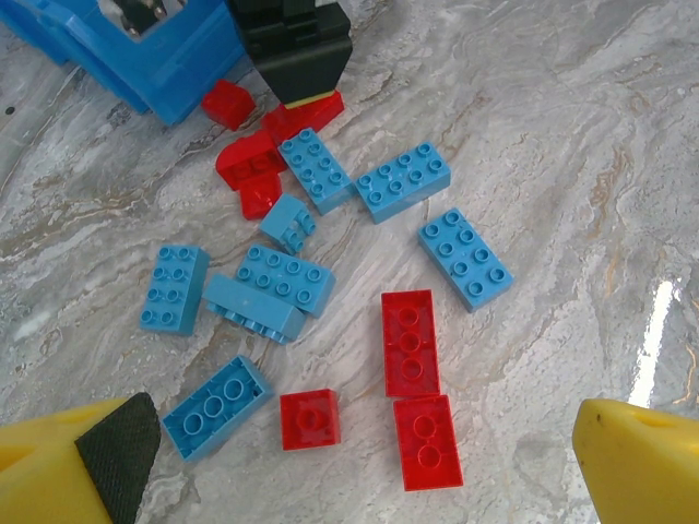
To point right at the long red lego @ <428, 448>, I need to shift 3.9 cm right and 12.6 cm down.
Right now, the red square @ <309, 412> is 17.5 cm from the gripper tips.
Projected onto the approach axis, the distance from the fingertips to the long red lego @ <428, 448> comes to 10.3 cm.
